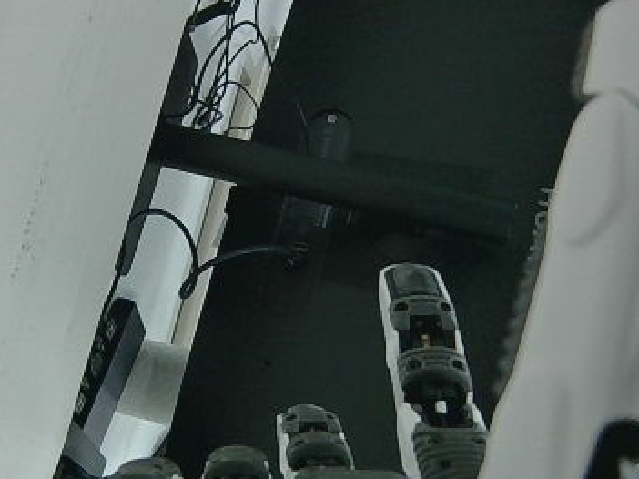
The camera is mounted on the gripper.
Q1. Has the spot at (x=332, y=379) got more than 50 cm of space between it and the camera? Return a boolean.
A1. True

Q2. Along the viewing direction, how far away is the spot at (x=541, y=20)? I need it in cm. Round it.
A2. 77 cm

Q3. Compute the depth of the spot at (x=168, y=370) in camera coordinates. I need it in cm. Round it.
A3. 84 cm

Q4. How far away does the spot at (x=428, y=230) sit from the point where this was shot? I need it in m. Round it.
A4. 0.70 m

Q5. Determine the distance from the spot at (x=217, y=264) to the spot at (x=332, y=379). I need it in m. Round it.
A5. 0.14 m

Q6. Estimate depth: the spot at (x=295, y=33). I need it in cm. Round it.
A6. 81 cm

